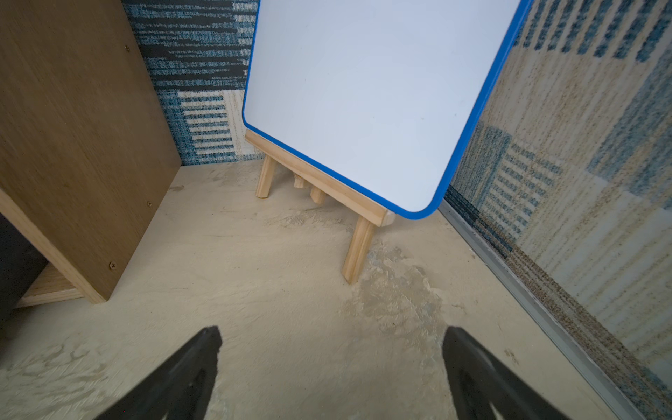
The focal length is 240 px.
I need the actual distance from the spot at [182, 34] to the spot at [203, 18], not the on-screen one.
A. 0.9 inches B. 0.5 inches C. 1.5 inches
C.
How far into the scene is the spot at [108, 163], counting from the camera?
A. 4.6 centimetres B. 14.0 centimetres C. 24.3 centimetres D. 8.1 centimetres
C.
